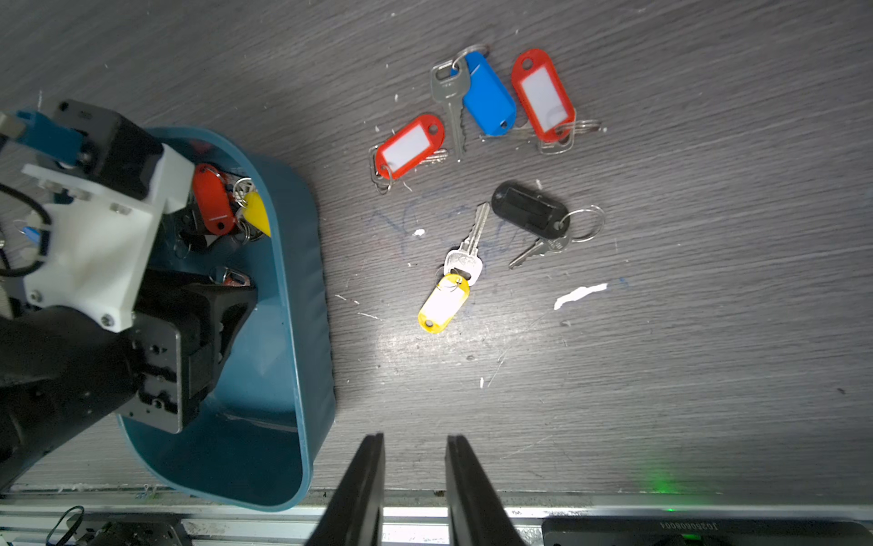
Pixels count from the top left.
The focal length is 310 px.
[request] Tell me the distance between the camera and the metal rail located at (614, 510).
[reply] 23.1 cm
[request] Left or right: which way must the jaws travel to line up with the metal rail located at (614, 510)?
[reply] right
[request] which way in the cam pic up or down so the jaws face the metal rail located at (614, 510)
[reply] down
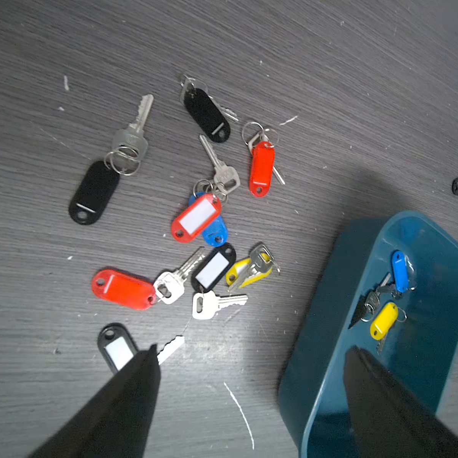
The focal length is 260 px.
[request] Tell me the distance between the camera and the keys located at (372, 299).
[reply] 30.5 cm
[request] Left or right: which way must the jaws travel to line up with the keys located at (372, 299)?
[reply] right
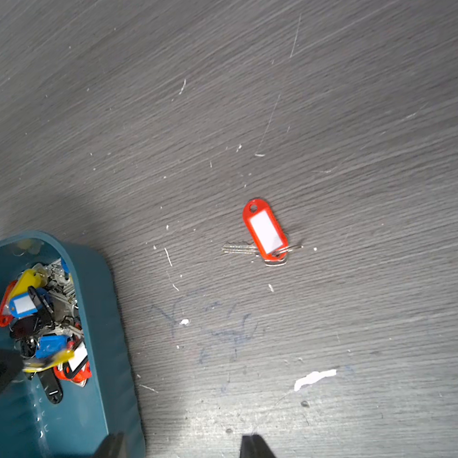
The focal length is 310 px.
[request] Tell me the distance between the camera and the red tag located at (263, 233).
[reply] 24.5 cm
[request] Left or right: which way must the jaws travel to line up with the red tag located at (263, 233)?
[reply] right
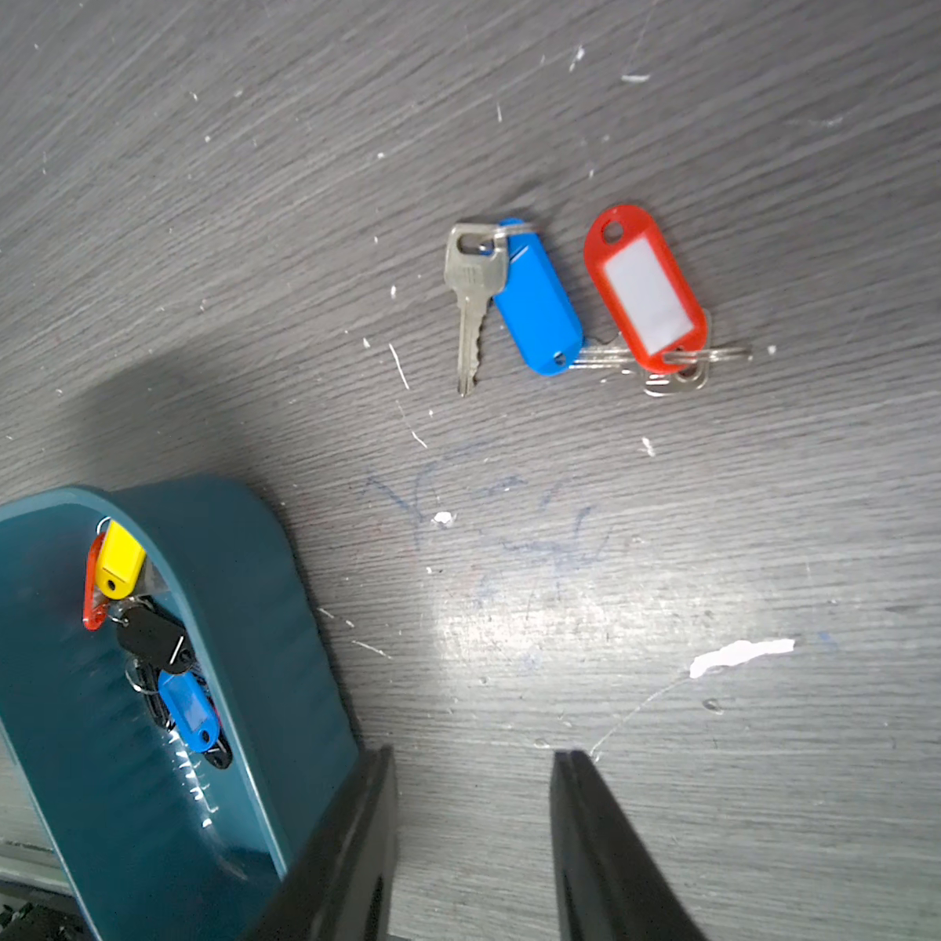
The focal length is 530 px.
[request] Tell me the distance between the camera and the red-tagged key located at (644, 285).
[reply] 15.6 cm
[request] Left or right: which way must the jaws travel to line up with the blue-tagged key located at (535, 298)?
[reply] right
